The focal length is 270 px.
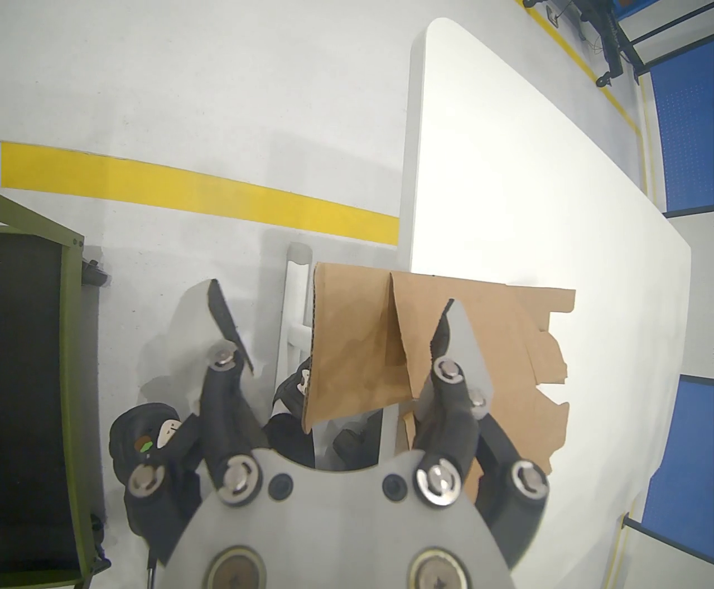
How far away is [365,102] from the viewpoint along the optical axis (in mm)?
864

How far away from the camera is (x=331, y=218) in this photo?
0.813m

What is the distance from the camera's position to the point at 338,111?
820mm

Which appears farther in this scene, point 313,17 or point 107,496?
point 313,17

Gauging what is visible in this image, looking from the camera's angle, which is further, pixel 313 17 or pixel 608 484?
pixel 313 17

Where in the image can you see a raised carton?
(357,347)

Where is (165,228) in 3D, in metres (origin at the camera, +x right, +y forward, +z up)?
(-0.419, 0.622, 0.168)

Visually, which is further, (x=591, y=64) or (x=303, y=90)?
(x=591, y=64)

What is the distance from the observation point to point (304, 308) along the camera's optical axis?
2.402 feet

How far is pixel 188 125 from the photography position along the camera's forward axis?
638 millimetres

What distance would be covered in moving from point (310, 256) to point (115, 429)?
1.841 ft

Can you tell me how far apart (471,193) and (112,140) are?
780 mm

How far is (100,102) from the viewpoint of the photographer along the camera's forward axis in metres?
0.554

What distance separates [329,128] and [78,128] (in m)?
0.627

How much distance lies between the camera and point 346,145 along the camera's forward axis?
83.3 centimetres

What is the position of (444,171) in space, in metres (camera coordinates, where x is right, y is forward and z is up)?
(0.067, 0.169, 0.082)

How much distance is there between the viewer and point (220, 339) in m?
0.098

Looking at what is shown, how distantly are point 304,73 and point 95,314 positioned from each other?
857 mm

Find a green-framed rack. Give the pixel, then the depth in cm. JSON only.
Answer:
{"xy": [62, 356], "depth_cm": 44.1}
